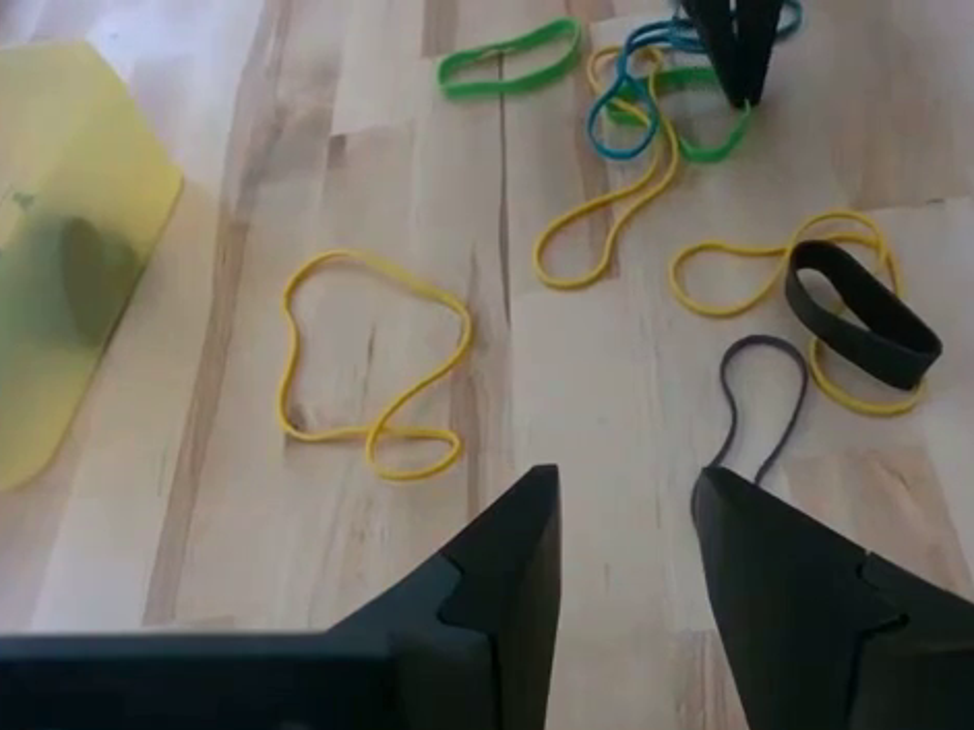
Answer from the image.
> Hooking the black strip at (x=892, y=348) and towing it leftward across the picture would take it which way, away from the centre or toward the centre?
Toward the centre.
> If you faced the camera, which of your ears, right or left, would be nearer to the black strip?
Left.
